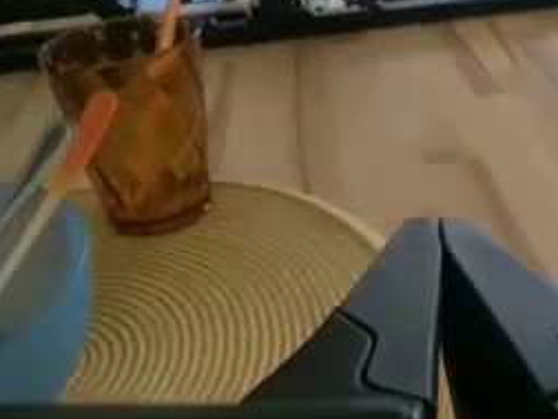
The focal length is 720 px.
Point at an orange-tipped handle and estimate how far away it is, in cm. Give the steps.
Pixel: (98, 116)
Edges: (57, 195), (109, 92)
Size in the image = √((109 − 57)² + (195 − 92)²) = 115 px
True size ≈ 5.8 cm
Distance from the camera = focal length × true size ÷ size in the image = 720 × 5.8 ÷ 115 = 36.3 cm
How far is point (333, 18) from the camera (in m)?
0.743
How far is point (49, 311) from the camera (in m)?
0.275
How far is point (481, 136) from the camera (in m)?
0.511
